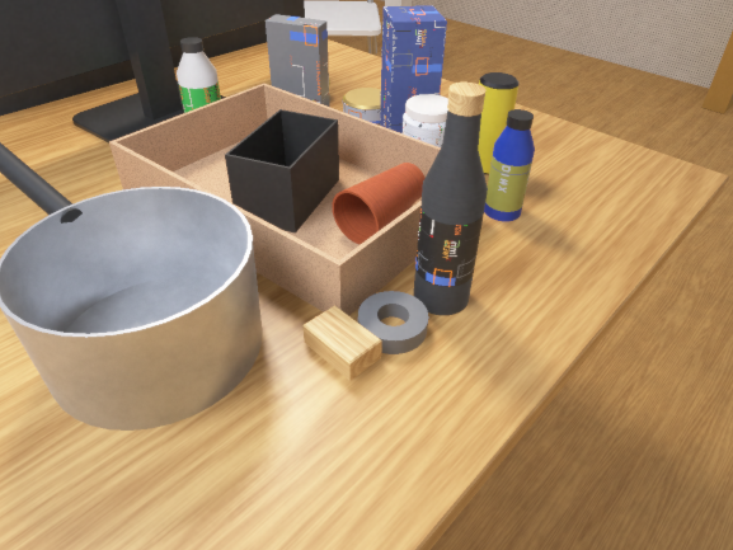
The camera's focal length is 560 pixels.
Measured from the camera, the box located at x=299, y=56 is 83.4 cm away.
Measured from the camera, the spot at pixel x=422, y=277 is 56.6 cm away.
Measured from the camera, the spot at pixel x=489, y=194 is 70.7 cm away.
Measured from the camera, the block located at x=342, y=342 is 51.7 cm away.
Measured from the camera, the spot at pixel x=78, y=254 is 54.8 cm away.
